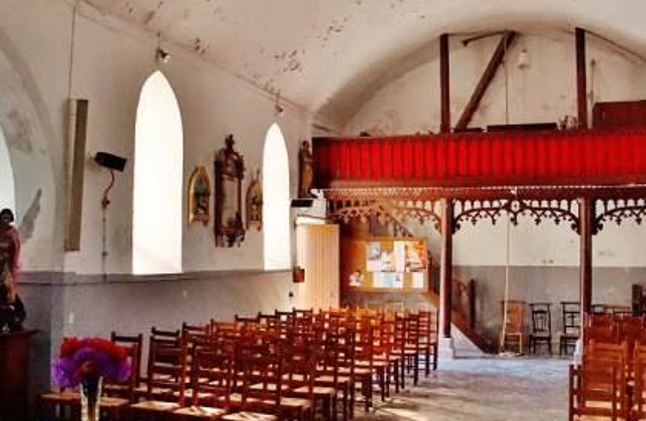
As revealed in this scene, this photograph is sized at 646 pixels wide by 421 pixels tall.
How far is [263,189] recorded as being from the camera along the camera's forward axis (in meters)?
15.3

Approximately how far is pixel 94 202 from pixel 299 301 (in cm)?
755

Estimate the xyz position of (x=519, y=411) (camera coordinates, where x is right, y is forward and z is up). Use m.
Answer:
(2.40, 10.77, -2.45)

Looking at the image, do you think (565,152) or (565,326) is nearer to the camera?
(565,152)

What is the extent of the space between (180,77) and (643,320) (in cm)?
730

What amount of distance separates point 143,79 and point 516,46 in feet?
34.8

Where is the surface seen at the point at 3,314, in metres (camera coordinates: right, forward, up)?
(-3.17, 8.37, -1.03)

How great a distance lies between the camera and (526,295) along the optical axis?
1907 cm

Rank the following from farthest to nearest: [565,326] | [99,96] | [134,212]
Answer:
[565,326]
[134,212]
[99,96]

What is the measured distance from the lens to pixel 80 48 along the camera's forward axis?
30.9 feet

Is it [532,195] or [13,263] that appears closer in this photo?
[13,263]

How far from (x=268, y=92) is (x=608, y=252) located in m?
8.67

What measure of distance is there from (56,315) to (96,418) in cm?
525

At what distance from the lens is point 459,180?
1569 centimetres

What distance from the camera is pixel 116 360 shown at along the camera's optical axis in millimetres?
3976

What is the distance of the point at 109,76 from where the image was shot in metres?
9.96

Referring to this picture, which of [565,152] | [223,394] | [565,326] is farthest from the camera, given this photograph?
[565,326]

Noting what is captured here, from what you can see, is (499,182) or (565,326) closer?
(499,182)

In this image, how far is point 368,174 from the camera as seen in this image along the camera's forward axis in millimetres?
16212

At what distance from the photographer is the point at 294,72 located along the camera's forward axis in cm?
1491

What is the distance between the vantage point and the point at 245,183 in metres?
13.9

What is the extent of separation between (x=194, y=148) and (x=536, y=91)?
9574mm

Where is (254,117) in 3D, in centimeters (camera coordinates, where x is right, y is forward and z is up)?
(-116, 1424, 157)
